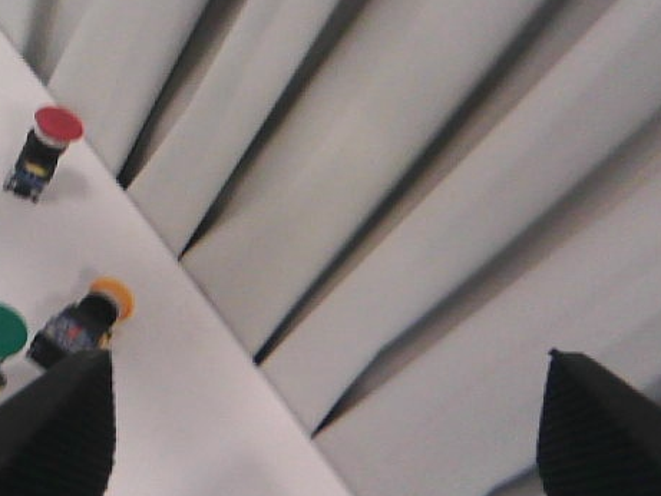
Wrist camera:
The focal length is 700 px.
> The spot at pixel column 264, row 171 or the spot at pixel column 587, row 0, farther from camera? Answer in a sentence.
Of the spot at pixel column 264, row 171 and the spot at pixel column 587, row 0, the one with the larger depth is the spot at pixel column 264, row 171.
> Could you check if the spot at pixel column 552, row 427 is closer to the camera than 3 inches?
no
> What depth does the camera see the spot at pixel column 379, row 230 at? Report lengths in inches. Round it. Answer in a sentence.
The camera is separated from the spot at pixel column 379, row 230 by 22 inches.
